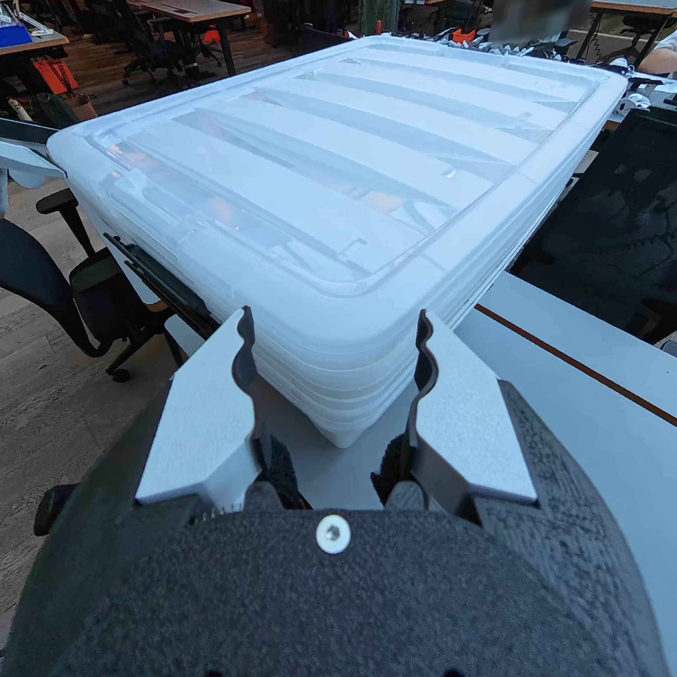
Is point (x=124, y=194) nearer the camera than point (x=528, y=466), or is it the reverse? It looks like point (x=528, y=466) is nearer.
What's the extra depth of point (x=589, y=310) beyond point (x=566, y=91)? Roughly 0.616 meters farther from the camera.
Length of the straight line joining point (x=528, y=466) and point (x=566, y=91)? Roughly 0.471 meters in a straight line.
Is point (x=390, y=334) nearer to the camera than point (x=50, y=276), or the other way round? point (x=390, y=334)
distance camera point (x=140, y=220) It's 0.212 meters away.
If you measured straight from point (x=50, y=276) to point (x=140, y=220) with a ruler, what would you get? I'd say 1.125 meters.
